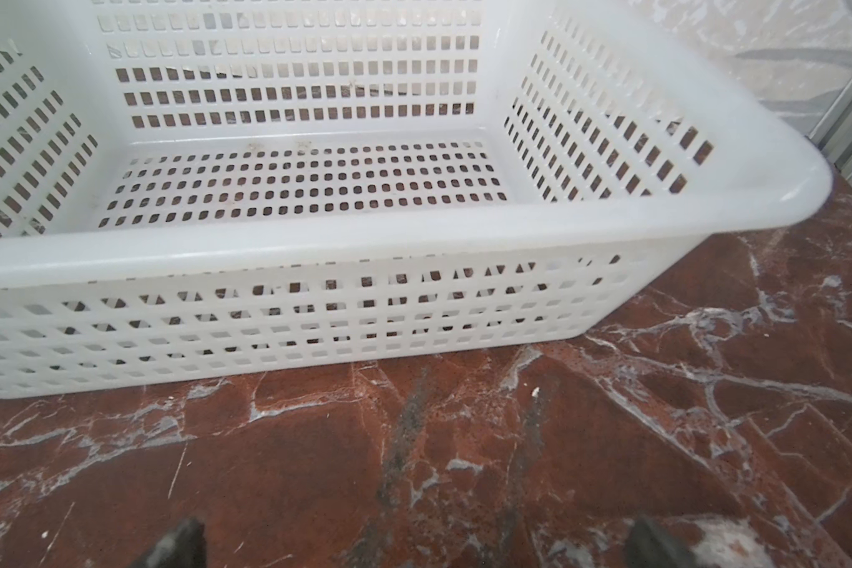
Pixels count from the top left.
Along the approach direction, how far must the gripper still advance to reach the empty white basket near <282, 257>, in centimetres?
3.3 centimetres.
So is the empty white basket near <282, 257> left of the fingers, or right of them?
Left.
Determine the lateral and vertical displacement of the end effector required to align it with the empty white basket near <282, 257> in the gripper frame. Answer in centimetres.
2.9 centimetres to the left, 5.0 centimetres up.
